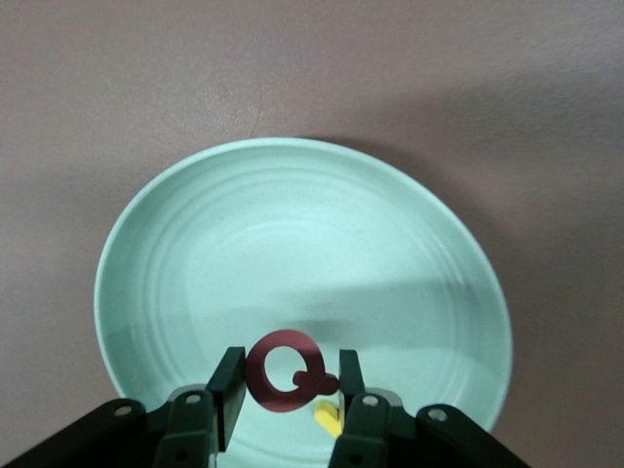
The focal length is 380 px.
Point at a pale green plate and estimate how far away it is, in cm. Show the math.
Pixel: (260, 236)
Endpoints: (98, 266), (500, 289)
Size in the image = √((500 - 98)² + (289 - 266)²) = 403 px
Real size ≈ 18.2 cm
Depth = focal length · real size / size in the image = 380 · 18.2 / 403 = 17.2 cm
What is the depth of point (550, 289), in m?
0.178
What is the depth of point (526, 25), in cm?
14.9
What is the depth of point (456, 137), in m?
0.166
